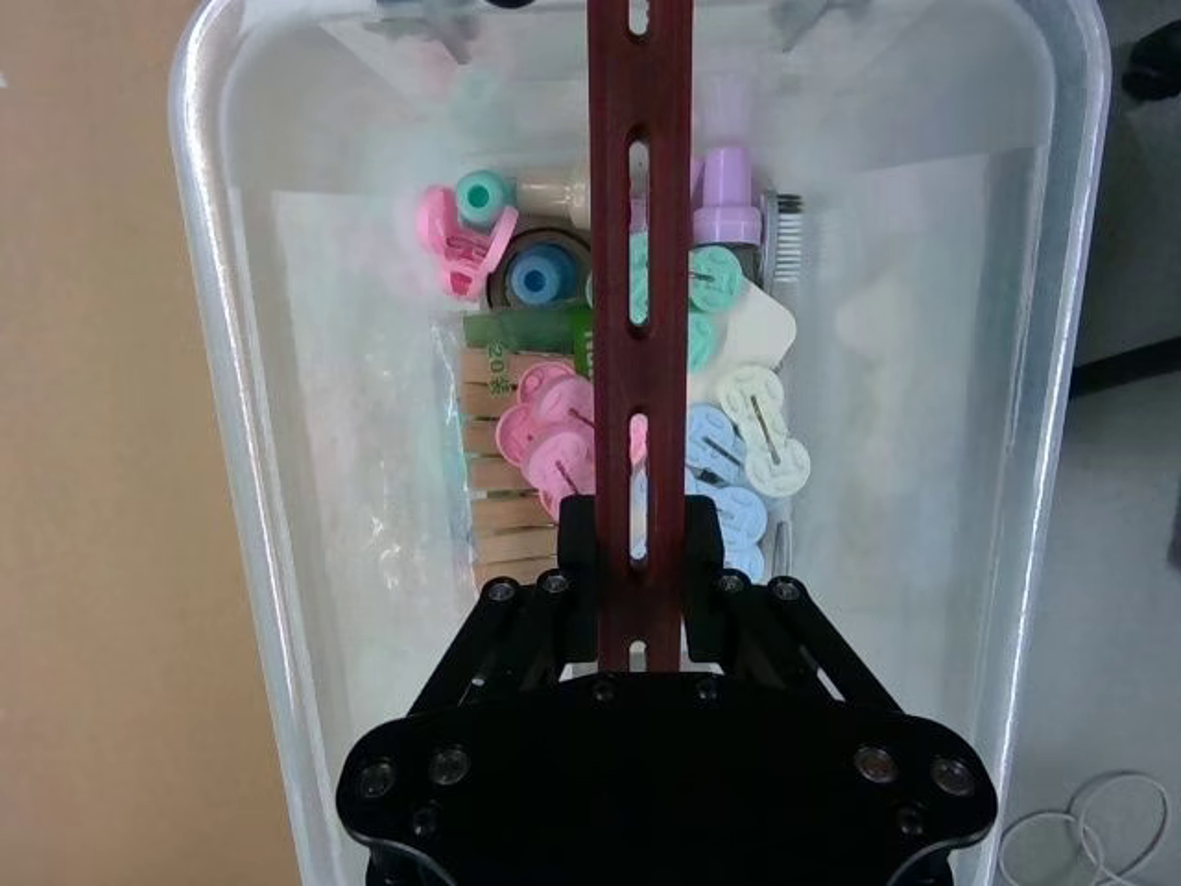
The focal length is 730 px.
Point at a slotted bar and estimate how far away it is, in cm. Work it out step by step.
Location: (641, 74)
Endpoints: (595, 335), (685, 335)
Span in pixels = 685 - 595 = 90 px
Real span ≈ 1.9 cm
Distance = focal length · real span / span in pixels = 730 · 1.9 / 90 = 15.4 cm
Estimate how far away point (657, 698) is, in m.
0.121
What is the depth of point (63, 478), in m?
0.391
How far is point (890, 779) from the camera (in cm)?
10.7
